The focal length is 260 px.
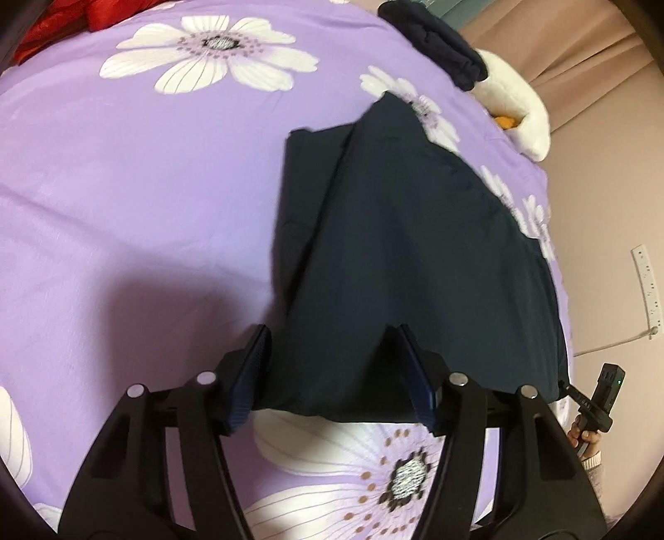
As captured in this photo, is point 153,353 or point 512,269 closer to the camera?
point 153,353

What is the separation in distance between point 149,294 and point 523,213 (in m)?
0.77

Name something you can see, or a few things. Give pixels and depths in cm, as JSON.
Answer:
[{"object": "purple sheet", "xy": [137, 200], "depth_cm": 10.9}, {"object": "dark navy garment", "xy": [399, 249], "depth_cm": 16.5}, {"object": "white plush toy", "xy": [523, 108], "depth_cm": 52.7}]

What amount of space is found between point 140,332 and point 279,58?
31.7 centimetres

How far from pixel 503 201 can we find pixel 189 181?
0.56 metres

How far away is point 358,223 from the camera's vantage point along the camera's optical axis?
154 mm

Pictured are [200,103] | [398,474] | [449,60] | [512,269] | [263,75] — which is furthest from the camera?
[449,60]

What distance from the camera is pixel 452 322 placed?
0.17m

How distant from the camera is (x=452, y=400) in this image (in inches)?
2.68

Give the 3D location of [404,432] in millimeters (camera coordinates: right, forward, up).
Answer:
(49, 142, -114)

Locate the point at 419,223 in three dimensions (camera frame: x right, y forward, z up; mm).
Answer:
(69, 191, 33)

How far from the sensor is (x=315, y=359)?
115 millimetres

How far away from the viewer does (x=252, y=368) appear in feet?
0.28

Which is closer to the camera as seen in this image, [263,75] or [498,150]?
[263,75]

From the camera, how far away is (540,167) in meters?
0.69

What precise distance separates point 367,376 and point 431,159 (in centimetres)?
24.9

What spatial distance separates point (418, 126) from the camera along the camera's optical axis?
0.27 m

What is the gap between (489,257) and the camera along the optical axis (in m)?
0.25
